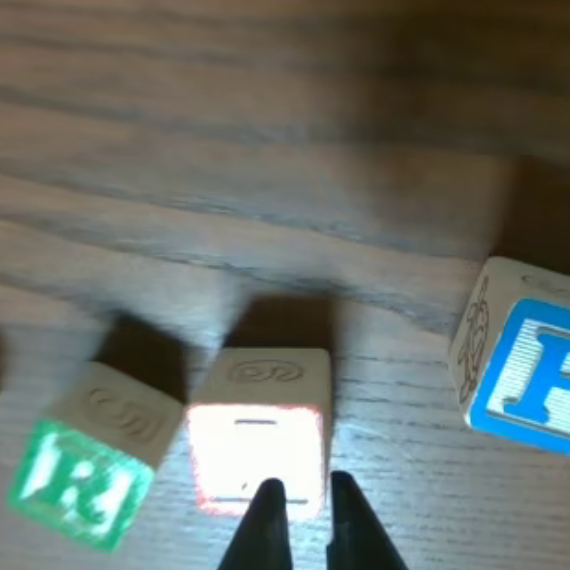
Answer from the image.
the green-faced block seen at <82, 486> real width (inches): 1
